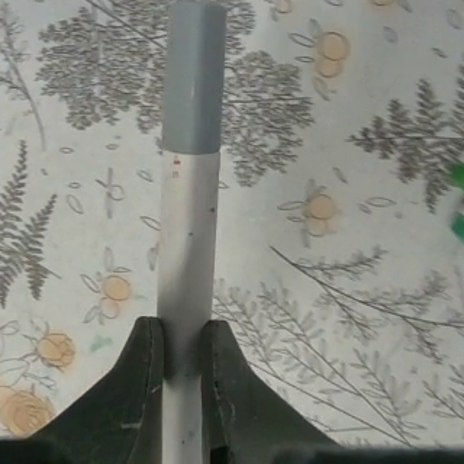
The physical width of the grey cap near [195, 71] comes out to 1.2 centimeters.
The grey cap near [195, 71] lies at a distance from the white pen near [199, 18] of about 1.0 centimeters.
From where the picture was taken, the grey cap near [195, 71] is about 12.6 centimeters away.
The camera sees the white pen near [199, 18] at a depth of 12.4 centimeters.
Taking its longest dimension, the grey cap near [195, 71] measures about 3.0 centimeters.
